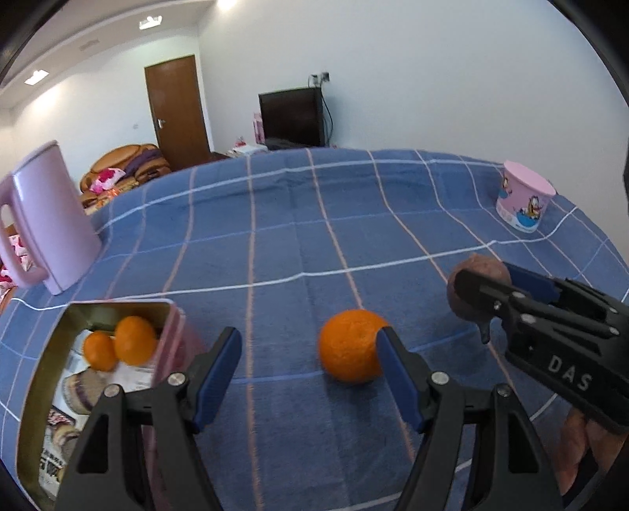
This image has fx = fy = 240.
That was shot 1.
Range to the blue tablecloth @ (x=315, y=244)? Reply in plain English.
The blue tablecloth @ (x=315, y=244) is at a depth of 25.0 centimetres.
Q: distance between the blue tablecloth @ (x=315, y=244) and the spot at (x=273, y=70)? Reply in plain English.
The estimated distance from the spot at (x=273, y=70) to the blue tablecloth @ (x=315, y=244) is 214.2 centimetres.
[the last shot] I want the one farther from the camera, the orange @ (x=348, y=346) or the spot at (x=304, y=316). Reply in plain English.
Of the orange @ (x=348, y=346) and the spot at (x=304, y=316), the one sitting further away is the spot at (x=304, y=316).
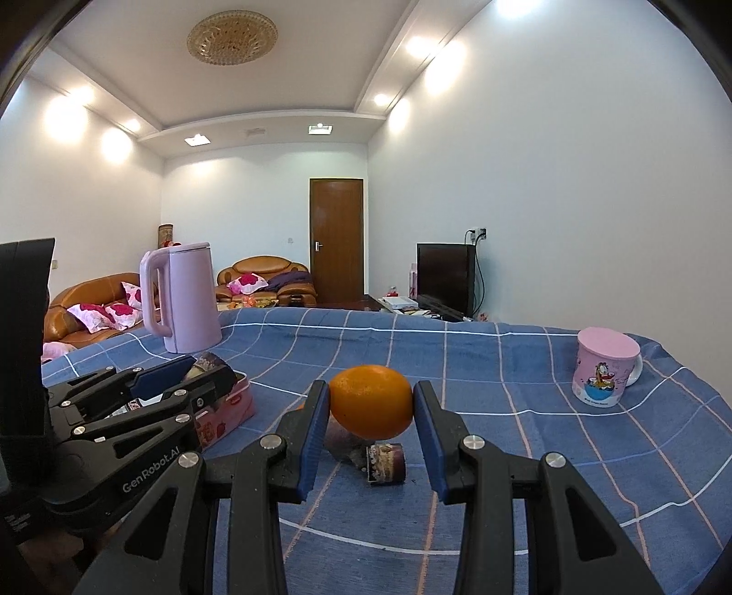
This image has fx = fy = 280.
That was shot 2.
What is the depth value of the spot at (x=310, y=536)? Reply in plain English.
The spot at (x=310, y=536) sits 14.7 centimetres from the camera.
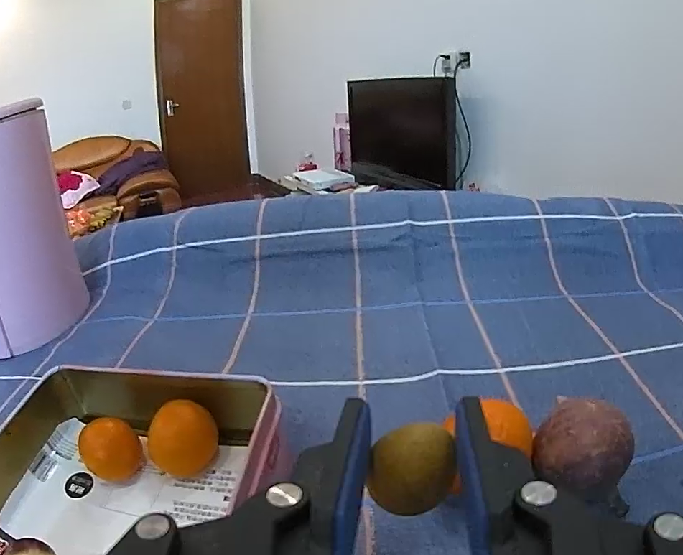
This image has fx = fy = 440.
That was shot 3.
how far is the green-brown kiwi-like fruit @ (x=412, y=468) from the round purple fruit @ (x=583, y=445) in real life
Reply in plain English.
A string stretched from the round purple fruit @ (x=583, y=445) to the green-brown kiwi-like fruit @ (x=412, y=468) would measure 8.5 centimetres.
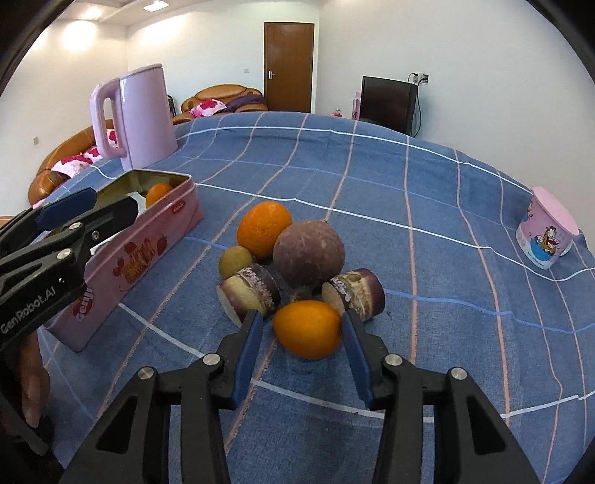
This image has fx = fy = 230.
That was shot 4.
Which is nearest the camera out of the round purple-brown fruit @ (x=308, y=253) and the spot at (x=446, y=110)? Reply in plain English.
From the camera's viewpoint, the closer of the round purple-brown fruit @ (x=308, y=253) and the spot at (x=446, y=110) is the round purple-brown fruit @ (x=308, y=253).
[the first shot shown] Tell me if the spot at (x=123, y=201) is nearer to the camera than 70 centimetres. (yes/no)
yes
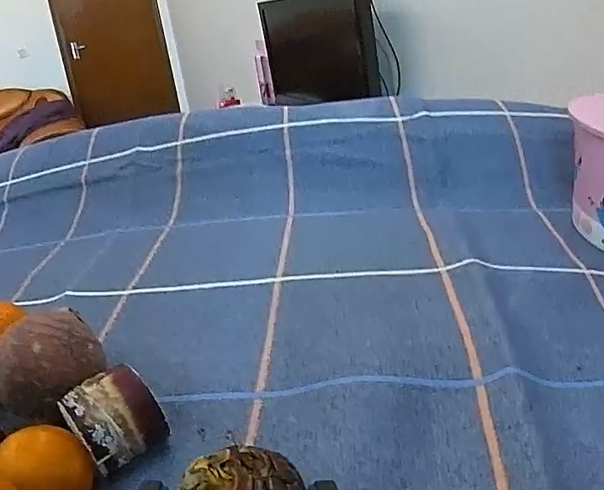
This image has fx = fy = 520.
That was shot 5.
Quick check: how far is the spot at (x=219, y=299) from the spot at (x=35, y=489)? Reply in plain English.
Straight-line distance, the spot at (x=219, y=299) to the spot at (x=35, y=489): 15.0 centimetres.
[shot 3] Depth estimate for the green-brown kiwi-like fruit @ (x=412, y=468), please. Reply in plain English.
The green-brown kiwi-like fruit @ (x=412, y=468) has a depth from the camera of 10.6 centimetres.
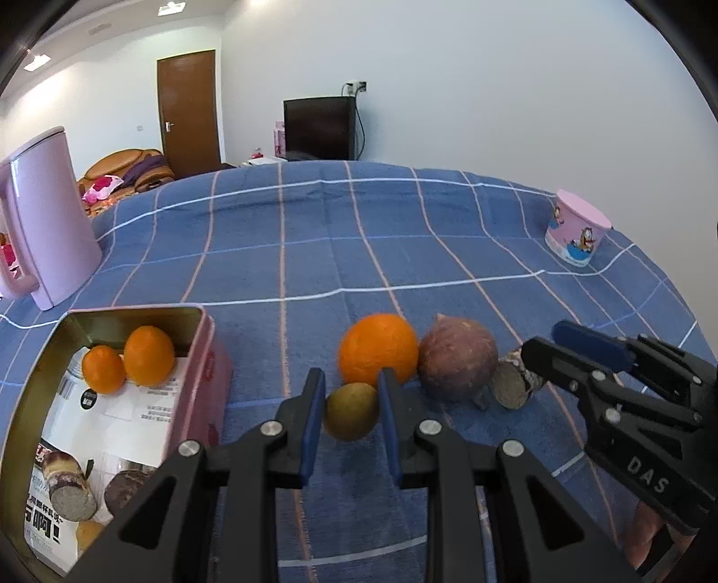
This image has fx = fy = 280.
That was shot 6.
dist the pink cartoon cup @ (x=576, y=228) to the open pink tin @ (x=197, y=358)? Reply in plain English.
The pink cartoon cup @ (x=576, y=228) and the open pink tin @ (x=197, y=358) are 43.3 centimetres apart.
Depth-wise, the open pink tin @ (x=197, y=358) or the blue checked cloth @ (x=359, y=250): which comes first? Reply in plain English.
When the open pink tin @ (x=197, y=358) and the blue checked cloth @ (x=359, y=250) are compared by distance to the camera, the closer is the open pink tin.
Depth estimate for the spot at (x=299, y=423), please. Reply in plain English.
The spot at (x=299, y=423) sits 8.1 centimetres from the camera.
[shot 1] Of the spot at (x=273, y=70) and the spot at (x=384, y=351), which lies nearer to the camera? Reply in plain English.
Weighing the spot at (x=273, y=70) against the spot at (x=384, y=351) for camera distance, the nearer is the spot at (x=384, y=351).
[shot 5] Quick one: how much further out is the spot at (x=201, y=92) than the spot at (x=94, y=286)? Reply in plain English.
The offset in depth of the spot at (x=201, y=92) relative to the spot at (x=94, y=286) is 352.6 centimetres.
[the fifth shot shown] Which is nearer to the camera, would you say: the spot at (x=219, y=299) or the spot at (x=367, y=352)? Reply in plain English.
Between the spot at (x=219, y=299) and the spot at (x=367, y=352), the lens is nearest to the spot at (x=367, y=352).
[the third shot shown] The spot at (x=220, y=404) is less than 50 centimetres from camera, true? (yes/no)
yes
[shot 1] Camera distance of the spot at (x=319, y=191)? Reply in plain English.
Measured from the camera, the spot at (x=319, y=191) is 30.6 centimetres away.
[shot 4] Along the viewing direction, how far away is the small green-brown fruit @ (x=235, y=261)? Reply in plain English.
The depth at the small green-brown fruit @ (x=235, y=261) is 15.1 centimetres.
